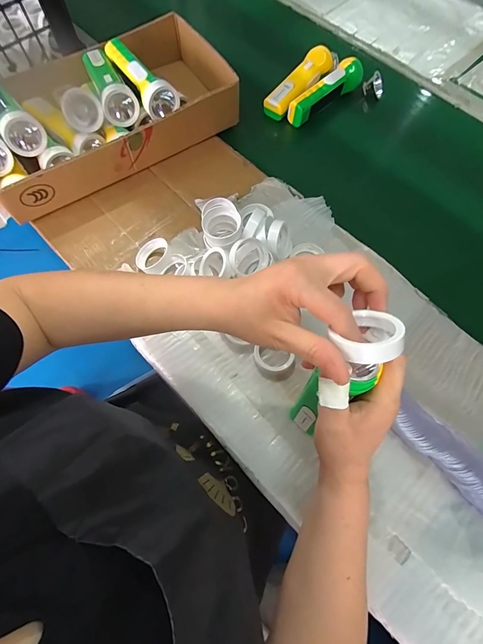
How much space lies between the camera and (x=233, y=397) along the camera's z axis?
0.40 metres

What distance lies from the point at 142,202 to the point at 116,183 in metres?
0.06

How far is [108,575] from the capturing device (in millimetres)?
176

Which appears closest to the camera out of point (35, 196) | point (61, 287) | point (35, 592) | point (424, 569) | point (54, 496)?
point (35, 592)

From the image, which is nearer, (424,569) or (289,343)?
(289,343)

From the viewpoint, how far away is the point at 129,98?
48.2 cm

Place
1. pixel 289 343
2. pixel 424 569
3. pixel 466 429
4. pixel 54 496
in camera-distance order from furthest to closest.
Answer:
pixel 466 429 → pixel 424 569 → pixel 289 343 → pixel 54 496

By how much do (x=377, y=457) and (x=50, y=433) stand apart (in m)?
0.35

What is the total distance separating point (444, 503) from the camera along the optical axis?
36.5 centimetres

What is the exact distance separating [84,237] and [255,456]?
0.40 metres

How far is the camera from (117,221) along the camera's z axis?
50.0 centimetres

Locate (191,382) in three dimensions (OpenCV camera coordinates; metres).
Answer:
(-0.064, 0.078, 0.410)

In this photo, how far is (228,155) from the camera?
548mm

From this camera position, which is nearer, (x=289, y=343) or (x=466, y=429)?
(x=289, y=343)

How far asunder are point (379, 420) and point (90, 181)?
1.677 feet

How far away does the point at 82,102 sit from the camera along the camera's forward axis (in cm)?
46.4

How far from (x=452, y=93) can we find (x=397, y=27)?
0.737ft

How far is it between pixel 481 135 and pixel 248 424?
71.1cm

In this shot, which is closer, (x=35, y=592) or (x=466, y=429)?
(x=35, y=592)

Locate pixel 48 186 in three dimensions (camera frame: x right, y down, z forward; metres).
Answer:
(-0.277, -0.195, 0.455)

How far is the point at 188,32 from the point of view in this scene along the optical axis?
1.930 ft

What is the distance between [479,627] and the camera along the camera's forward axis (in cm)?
32.4

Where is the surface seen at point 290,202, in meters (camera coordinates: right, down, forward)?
(0.079, -0.194, 0.514)
